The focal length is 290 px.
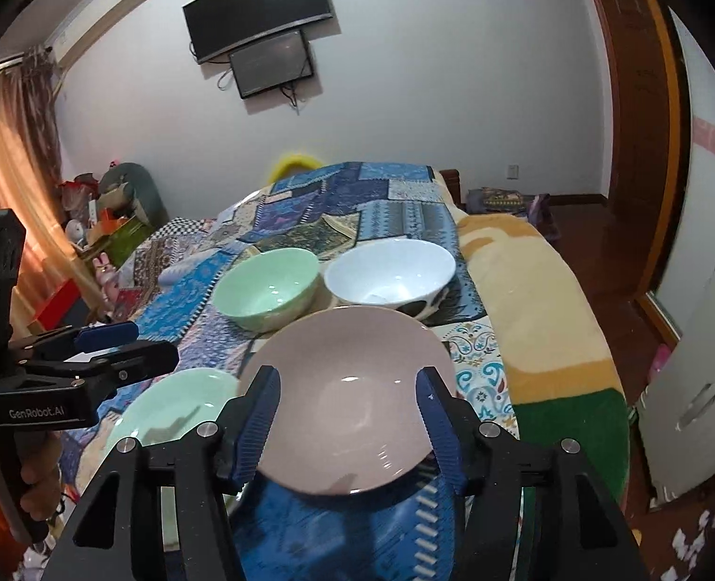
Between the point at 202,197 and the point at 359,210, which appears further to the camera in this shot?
the point at 202,197

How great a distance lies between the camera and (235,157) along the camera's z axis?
142.2cm

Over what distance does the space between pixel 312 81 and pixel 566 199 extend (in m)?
1.782

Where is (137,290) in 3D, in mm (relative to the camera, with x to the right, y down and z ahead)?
(-822, -8, 862)

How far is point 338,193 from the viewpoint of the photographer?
0.672 meters

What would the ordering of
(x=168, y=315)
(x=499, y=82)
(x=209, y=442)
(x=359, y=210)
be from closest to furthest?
(x=209, y=442), (x=168, y=315), (x=359, y=210), (x=499, y=82)

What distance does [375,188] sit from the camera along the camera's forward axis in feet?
2.165

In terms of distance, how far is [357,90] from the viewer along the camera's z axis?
123.9 centimetres

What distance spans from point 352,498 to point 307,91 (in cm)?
160.4

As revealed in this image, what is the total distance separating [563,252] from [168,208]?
2371 millimetres

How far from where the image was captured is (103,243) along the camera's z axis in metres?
1.142

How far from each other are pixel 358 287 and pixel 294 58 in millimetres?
1357

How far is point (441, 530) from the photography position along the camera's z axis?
129 mm

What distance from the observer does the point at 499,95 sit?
47.90 inches

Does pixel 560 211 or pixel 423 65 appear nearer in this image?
pixel 423 65

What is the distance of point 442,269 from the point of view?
31.1cm

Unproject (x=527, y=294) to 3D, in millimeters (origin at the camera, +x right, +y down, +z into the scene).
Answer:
(171, 3, 258)

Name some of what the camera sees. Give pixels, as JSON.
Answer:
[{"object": "brown wooden door", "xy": [637, 108]}, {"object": "orange curtain", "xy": [11, 155]}]
